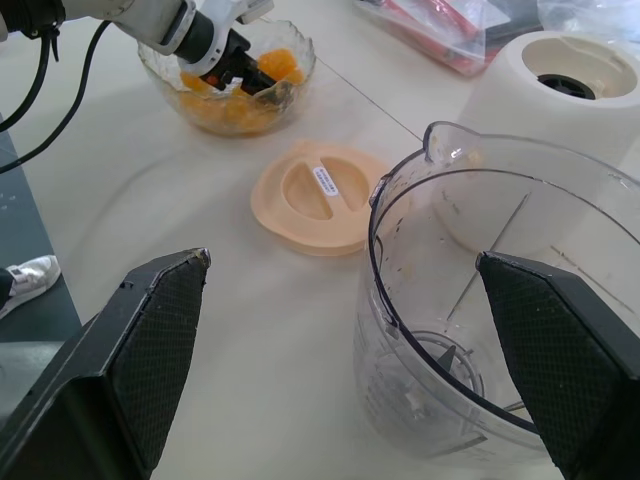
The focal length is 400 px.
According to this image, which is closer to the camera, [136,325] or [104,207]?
[136,325]

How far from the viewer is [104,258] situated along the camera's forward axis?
328 millimetres

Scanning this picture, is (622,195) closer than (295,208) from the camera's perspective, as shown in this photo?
Yes

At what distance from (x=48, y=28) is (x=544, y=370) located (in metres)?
0.33

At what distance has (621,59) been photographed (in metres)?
0.28

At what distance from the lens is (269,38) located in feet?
1.53

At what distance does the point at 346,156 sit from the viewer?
1.268 ft

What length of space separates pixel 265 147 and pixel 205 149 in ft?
0.20

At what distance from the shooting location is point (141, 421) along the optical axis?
0.206ft

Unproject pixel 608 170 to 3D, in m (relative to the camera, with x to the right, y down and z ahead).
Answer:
(0.121, -0.029, 0.162)

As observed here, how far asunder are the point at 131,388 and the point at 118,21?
31.5 cm

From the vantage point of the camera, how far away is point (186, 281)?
8.4 cm

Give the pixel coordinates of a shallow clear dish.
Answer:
(294, 76)

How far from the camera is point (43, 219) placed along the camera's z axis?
34.8 cm

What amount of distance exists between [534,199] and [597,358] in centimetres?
14.9

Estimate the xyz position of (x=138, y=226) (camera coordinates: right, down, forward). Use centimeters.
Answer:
(-15.7, -1.1, 34.6)

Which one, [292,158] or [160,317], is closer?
[160,317]

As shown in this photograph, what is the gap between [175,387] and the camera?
0.08 metres
